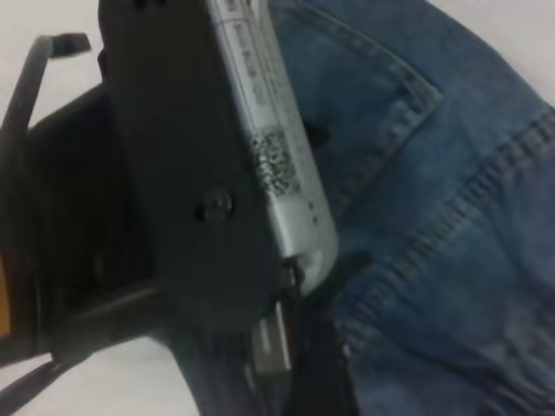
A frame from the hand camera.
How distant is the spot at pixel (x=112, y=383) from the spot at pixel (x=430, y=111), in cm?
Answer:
28.3
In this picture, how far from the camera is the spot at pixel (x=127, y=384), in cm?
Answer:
37.5
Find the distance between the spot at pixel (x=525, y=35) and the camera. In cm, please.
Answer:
29.9
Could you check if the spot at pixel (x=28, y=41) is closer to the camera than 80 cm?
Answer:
yes
